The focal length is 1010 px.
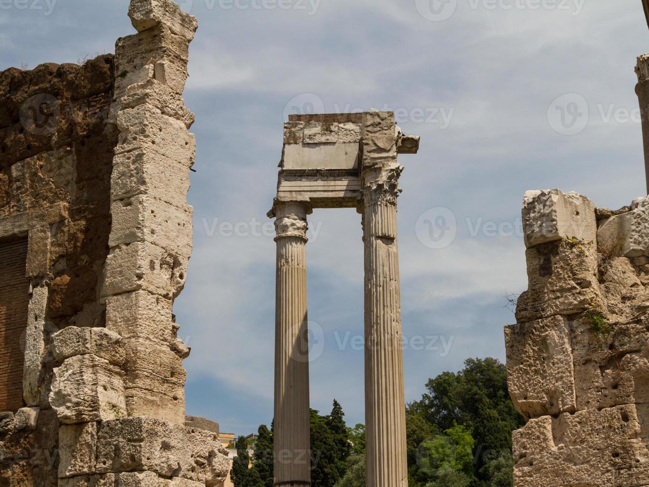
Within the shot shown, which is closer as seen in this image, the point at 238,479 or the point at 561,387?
the point at 561,387

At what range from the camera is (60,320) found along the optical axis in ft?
30.7

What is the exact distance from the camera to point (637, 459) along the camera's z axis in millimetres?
6497

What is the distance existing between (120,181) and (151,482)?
282 cm

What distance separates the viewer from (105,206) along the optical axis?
9.47 metres

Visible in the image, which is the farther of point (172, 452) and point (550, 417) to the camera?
point (172, 452)

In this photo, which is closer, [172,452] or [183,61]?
[172,452]

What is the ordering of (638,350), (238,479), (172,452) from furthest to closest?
(238,479)
(172,452)
(638,350)

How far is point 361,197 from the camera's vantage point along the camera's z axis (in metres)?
21.6

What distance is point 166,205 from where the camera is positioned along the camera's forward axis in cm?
936

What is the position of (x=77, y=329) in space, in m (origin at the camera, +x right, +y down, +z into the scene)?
(-2.10, 0.73, 8.59)

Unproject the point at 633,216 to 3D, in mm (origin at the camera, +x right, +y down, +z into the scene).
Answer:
(2305, -202, 7477)

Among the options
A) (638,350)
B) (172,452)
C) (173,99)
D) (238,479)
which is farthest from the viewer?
(238,479)

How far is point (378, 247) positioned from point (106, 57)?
1082 cm

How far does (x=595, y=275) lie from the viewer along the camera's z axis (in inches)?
287

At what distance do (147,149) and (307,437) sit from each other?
40.7 ft

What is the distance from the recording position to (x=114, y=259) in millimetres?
9026

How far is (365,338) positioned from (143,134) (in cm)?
1117

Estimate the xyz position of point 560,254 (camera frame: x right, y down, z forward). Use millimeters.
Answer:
(1707, 81, 7255)

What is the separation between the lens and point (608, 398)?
679 centimetres

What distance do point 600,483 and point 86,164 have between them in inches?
226

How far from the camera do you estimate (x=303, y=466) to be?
65.3 ft

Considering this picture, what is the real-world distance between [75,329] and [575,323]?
419 cm
